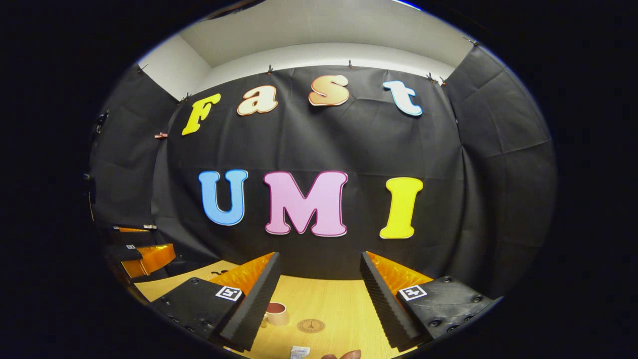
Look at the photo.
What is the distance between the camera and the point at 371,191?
63.3 cm
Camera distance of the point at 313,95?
68.3 cm
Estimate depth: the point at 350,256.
64.0 cm
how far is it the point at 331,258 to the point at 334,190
34.8 cm
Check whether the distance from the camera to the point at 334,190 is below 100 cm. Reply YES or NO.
YES
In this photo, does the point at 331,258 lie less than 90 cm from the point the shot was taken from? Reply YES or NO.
YES
